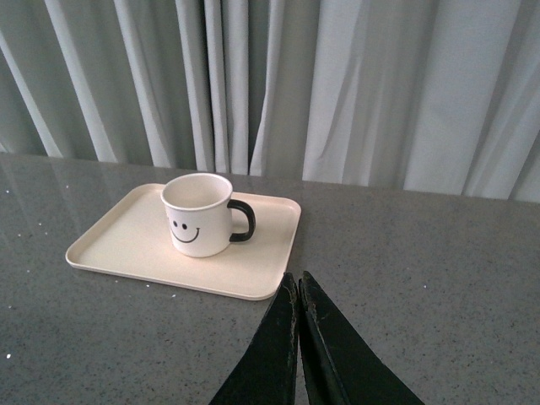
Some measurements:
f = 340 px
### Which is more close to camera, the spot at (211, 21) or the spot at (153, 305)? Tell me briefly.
The spot at (153, 305).

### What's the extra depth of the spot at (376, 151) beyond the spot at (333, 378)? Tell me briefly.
Looks like 53.4 centimeters.

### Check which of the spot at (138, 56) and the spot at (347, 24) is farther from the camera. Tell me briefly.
That's the spot at (138, 56).

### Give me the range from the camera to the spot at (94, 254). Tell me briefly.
I'd say 47.5 centimeters.

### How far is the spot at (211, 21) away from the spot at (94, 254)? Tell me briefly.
I'd say 39.2 centimeters.

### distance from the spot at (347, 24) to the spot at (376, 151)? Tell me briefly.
It's about 21.8 centimeters.

